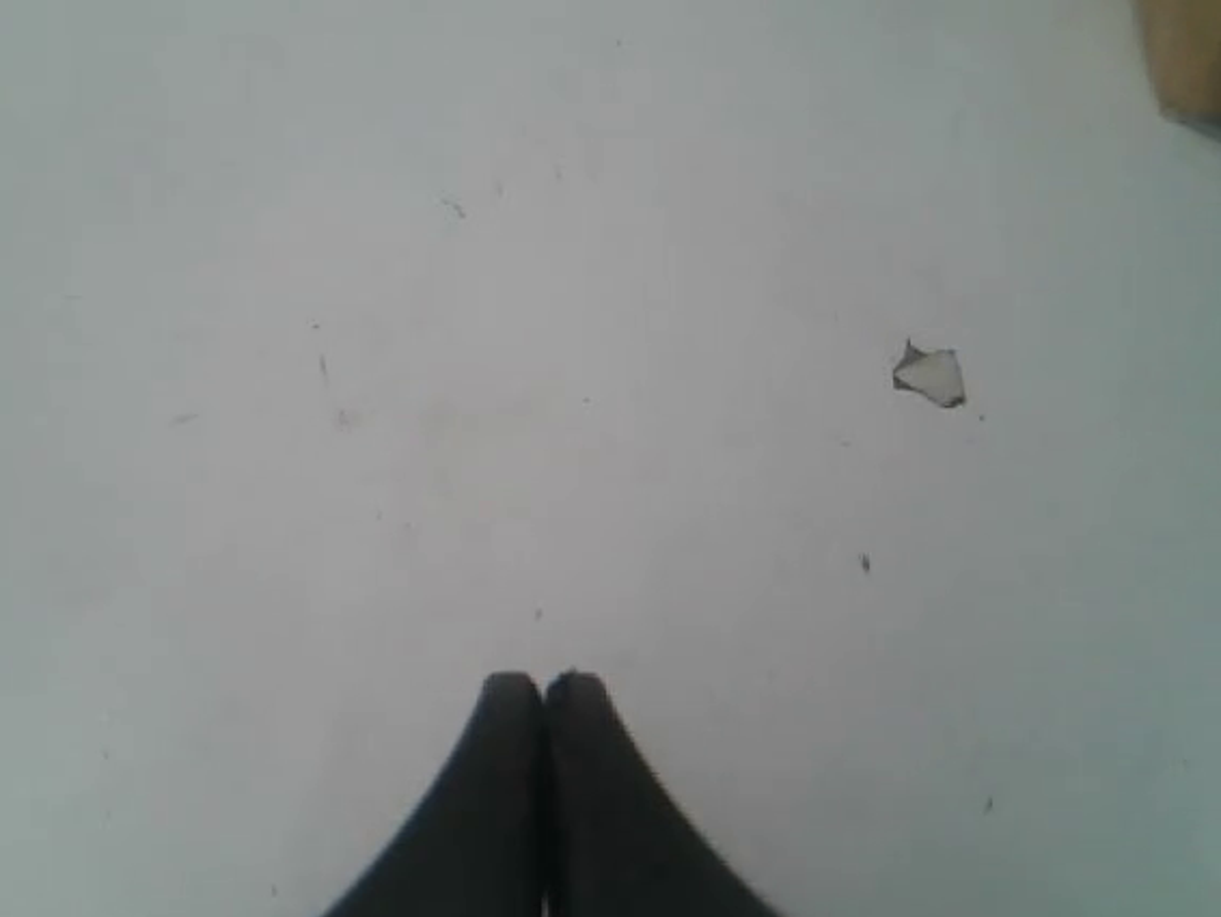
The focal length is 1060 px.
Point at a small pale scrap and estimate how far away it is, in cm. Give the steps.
Pixel: (930, 376)
Edges: (897, 368), (962, 381)
Span in the image = sqrt((962 - 897)^2 + (381 - 368)^2) = 66 px
Physical span: about 1.8 cm
Depth = focal length * physical span / span in the image = 1060 * 1.8 / 66 = 28.9 cm
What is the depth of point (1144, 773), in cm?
23.4
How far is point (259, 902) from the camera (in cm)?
18.8
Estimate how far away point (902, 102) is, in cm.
35.6
